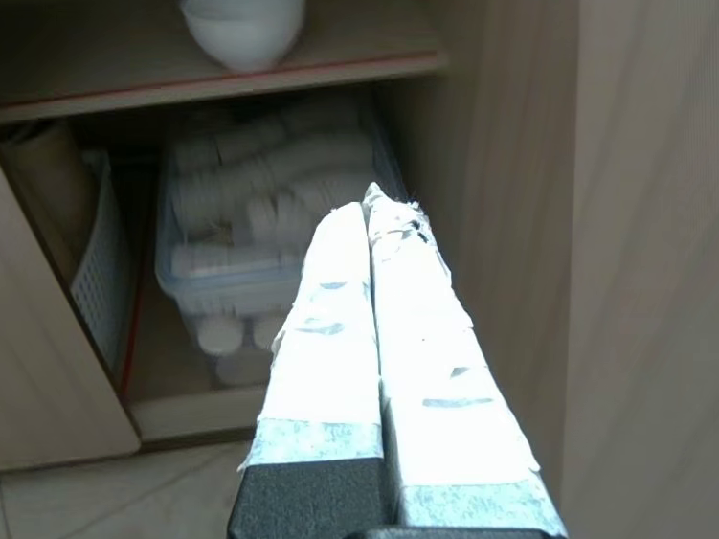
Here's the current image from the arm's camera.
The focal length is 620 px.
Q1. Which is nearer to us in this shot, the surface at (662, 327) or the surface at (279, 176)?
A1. The surface at (662, 327).

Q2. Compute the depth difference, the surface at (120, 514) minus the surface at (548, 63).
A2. Around 40.3 centimetres.

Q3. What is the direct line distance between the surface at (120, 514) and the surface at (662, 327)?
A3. Around 71.8 centimetres.

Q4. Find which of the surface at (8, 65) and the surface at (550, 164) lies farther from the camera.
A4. The surface at (8, 65).

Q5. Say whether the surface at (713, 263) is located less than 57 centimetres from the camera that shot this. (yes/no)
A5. Yes.

